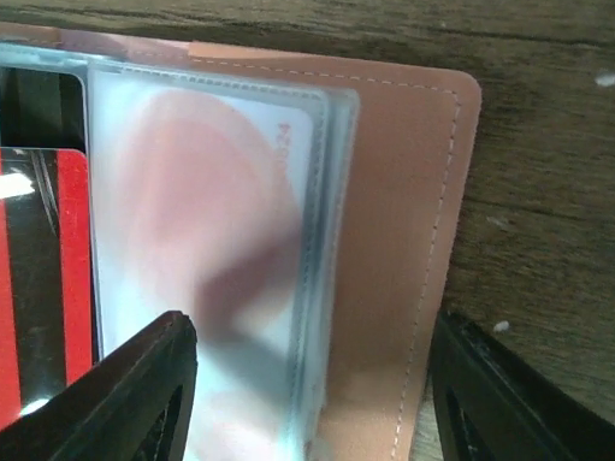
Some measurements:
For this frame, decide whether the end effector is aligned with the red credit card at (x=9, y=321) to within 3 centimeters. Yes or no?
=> No.
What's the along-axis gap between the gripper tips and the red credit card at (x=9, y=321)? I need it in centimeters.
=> 1.3
